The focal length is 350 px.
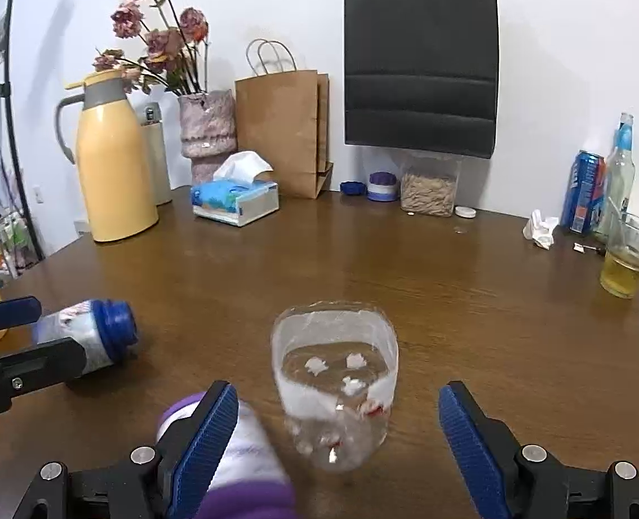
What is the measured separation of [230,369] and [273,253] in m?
0.22

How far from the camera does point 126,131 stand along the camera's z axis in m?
0.51

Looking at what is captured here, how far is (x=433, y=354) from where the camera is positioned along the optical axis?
0.943ft

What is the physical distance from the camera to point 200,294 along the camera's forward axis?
388 millimetres

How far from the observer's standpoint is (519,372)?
25.7cm

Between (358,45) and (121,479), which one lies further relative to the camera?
(358,45)

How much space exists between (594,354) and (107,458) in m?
0.45

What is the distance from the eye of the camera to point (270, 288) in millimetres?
395

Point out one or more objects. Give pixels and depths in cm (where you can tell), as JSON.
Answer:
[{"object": "clear plastic cup", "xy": [336, 389]}, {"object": "glass", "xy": [625, 260]}, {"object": "purple-capped jar", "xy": [243, 501], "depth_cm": 12.3}, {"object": "brown table", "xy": [485, 316], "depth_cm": 33.3}]

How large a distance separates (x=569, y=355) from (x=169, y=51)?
2.613 ft

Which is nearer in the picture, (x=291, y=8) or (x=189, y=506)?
(x=189, y=506)

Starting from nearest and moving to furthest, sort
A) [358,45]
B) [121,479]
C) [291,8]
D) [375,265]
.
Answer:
[121,479] < [375,265] < [358,45] < [291,8]

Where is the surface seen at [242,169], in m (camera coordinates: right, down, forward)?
(-0.136, -0.159, 0.588)

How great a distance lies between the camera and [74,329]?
239mm

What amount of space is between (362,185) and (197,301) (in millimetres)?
454

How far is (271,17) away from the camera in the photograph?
2.054 feet

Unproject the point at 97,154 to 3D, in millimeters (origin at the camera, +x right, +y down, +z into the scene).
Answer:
(-380, -188, 487)

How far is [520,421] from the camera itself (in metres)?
0.21
